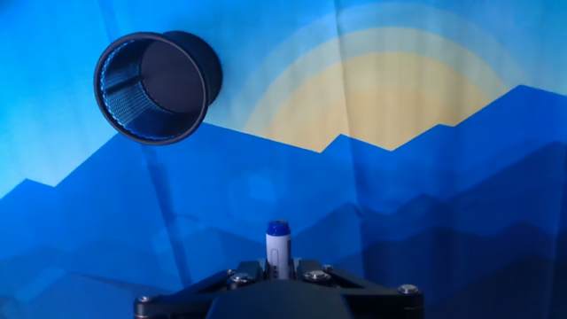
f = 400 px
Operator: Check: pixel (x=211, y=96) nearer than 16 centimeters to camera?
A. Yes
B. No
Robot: B.
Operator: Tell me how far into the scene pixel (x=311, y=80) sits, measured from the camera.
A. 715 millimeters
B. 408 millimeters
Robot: B.
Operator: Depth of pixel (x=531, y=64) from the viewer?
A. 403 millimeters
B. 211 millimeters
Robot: A.
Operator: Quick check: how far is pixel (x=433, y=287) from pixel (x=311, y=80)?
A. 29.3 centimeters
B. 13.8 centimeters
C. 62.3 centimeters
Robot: A.
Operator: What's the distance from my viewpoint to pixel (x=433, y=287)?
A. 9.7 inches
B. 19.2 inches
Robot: B.
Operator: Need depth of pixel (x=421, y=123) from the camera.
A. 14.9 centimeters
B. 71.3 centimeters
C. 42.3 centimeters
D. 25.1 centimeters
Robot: C.
